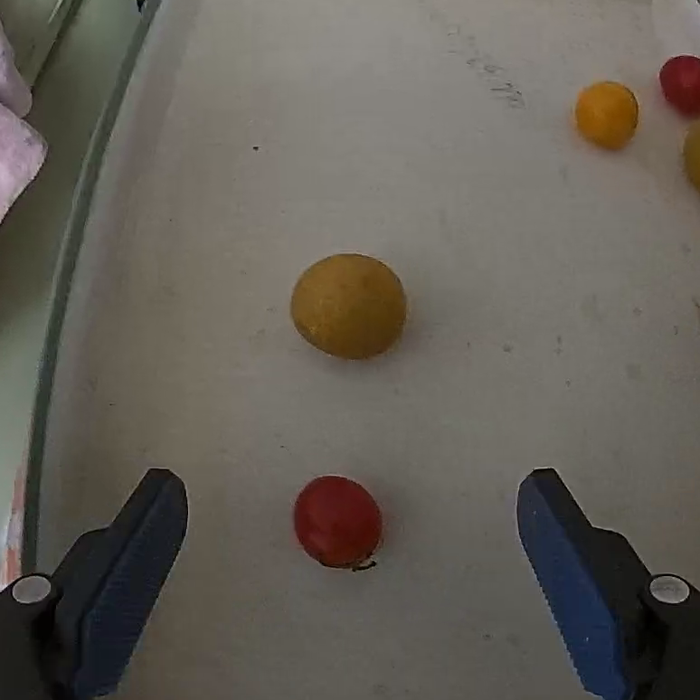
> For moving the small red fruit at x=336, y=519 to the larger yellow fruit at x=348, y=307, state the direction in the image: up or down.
up
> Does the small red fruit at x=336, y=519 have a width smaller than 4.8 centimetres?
yes
